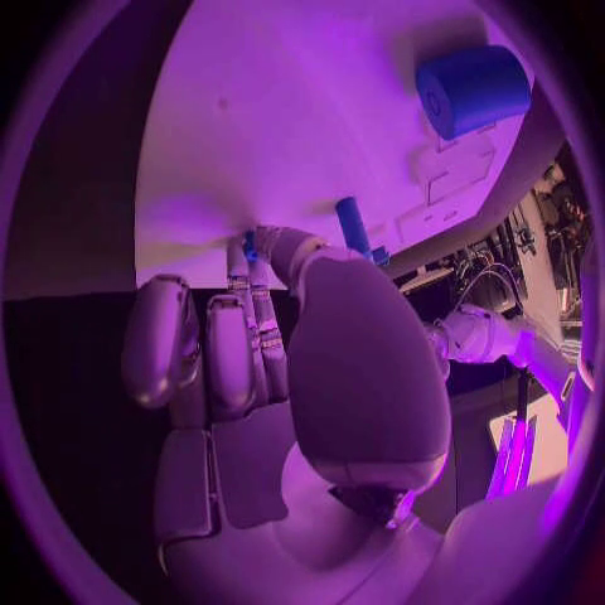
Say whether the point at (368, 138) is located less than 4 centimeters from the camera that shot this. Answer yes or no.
No.

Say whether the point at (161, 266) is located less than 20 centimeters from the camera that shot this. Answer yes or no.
Yes.

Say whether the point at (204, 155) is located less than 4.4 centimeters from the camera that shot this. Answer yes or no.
No.

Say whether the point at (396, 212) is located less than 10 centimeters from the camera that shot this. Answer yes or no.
No.

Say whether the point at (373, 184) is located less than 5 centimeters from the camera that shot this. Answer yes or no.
No.

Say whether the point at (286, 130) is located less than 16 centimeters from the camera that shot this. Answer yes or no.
Yes.

